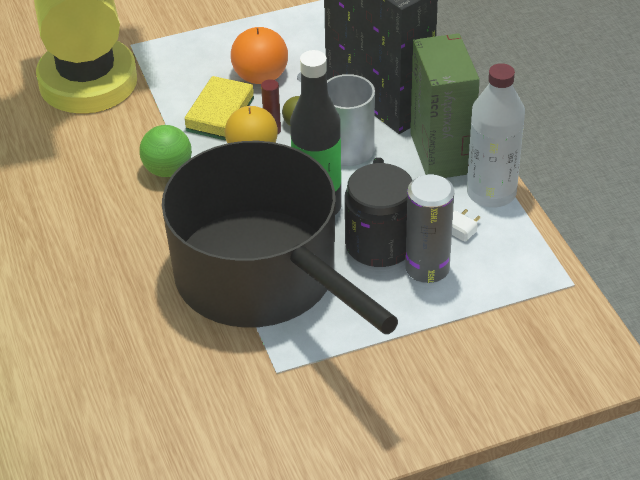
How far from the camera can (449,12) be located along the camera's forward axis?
354.4cm

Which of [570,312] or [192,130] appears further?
[192,130]

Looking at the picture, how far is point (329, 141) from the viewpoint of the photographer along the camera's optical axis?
67.12 inches

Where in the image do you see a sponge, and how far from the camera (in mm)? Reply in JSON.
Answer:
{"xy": [217, 106], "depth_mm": 1912}

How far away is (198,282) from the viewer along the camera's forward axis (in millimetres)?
1639

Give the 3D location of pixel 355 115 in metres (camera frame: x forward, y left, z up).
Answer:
(1.801, -0.044, 0.156)

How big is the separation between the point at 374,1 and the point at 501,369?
497 millimetres

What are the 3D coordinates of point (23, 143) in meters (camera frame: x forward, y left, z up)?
(1.910, 0.393, 0.128)

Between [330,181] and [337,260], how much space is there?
0.382ft

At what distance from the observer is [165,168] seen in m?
1.815

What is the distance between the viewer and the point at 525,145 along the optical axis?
319.2 centimetres

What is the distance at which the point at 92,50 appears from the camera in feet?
6.200

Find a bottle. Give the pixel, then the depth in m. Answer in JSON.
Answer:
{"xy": [496, 140], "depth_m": 1.722}

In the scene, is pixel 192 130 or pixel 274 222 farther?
pixel 192 130

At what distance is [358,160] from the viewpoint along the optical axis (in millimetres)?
1857

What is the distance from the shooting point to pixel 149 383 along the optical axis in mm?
1617

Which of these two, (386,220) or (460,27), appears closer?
(386,220)

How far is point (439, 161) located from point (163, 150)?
0.347 m

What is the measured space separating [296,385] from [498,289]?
0.903 ft
